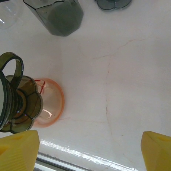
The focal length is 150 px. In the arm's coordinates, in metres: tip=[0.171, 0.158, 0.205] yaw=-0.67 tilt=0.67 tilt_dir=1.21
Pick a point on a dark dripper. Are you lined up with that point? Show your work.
Dark dripper: at (26, 104)
Going straight down, the gripper lands at: (113, 120)
Gap right in the picture ≈ -0.126 m
Gap up in the picture ≈ 0.027 m
Picture right, in the arm's axes = (cos(yaw), sin(yaw)) = (cos(-0.67), sin(-0.67)) = (0.784, -0.621)
Picture up, in the arm's axes = (-sin(yaw), cos(yaw)) = (0.621, 0.784)
Move = gap right × picture right + gap up × picture up = -0.126 × (0.784, -0.621) + 0.027 × (0.621, 0.784) = (-0.082, 0.099) m
New position = tip + move = (0.171, 0.158) + (-0.082, 0.099) = (0.089, 0.257) m
Distance to move = √((-0.082)² + 0.099²) = 0.129 m
Lined up (within 0.02 m)? 0.129 ≥ 0.02, so no
